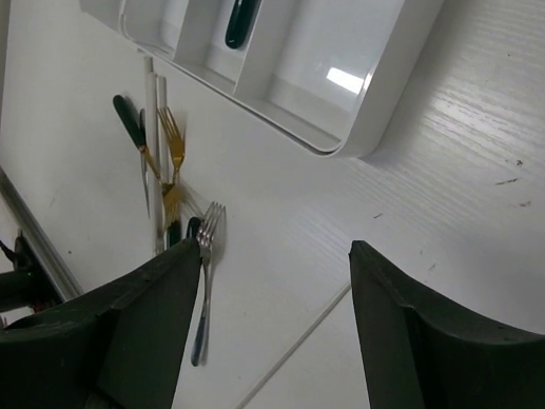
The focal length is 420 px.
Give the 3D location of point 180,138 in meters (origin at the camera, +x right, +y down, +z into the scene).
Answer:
(-0.089, -0.064, 0.406)

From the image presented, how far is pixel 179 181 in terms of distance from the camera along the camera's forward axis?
0.415 meters

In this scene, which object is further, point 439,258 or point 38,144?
point 38,144

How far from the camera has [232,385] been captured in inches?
15.30

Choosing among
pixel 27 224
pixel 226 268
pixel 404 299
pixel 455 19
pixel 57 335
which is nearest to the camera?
pixel 57 335

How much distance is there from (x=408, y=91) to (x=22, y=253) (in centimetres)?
70.8

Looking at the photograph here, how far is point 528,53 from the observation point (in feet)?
0.664

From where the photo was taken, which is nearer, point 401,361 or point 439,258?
point 401,361

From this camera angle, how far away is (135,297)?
9.2 cm

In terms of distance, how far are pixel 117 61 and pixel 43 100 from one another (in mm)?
233

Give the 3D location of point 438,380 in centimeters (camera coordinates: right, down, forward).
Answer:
(2.4, 2.6, 6.0)

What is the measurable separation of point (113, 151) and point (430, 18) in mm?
394

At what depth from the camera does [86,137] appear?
0.547 m

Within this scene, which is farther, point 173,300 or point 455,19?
point 455,19

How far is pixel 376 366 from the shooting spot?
0.340 ft

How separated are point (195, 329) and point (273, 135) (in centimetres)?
21.5

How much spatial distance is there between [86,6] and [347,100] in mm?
329

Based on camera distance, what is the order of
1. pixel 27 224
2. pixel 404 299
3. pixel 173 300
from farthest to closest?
1. pixel 27 224
2. pixel 173 300
3. pixel 404 299

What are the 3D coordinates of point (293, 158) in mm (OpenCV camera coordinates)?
(16, -35, 313)

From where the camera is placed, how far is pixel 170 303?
11.5 centimetres

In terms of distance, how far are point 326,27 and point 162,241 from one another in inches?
10.88

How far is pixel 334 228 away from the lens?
0.294 m

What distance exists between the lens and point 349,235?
28.6 cm
